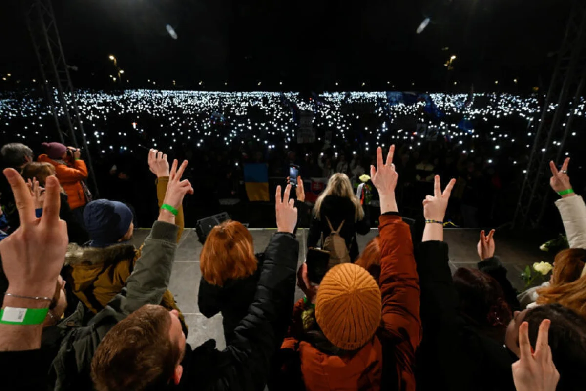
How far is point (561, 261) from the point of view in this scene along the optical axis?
204 centimetres

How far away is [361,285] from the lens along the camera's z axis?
115 cm

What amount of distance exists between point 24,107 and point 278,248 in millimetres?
40415

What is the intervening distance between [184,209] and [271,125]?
524 inches

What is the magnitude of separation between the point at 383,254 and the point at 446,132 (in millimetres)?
13103

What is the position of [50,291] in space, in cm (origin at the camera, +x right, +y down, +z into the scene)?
(-79, 31, 91)

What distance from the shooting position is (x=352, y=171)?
8.59 m

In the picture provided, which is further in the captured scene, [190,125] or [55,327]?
[190,125]

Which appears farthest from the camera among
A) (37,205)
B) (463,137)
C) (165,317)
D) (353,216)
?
(463,137)

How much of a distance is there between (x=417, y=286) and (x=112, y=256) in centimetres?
192

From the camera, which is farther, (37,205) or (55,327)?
(37,205)

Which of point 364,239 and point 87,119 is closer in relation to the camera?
point 364,239

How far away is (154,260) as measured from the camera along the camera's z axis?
1.39 metres

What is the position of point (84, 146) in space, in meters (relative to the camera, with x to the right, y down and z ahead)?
(-4.78, -1.11, 6.37)

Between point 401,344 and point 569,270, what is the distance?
1625 mm

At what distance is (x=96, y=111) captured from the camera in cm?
2473

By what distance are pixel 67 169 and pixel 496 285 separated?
19.4ft

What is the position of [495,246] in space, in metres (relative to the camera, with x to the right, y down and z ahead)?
(4.22, 1.05, 5.77)

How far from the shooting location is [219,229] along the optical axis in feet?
7.10

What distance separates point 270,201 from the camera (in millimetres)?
9000

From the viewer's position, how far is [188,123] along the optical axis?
21188 mm

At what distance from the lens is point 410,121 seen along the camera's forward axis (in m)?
11.5

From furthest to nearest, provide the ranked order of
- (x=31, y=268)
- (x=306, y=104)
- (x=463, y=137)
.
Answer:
(x=306, y=104)
(x=463, y=137)
(x=31, y=268)
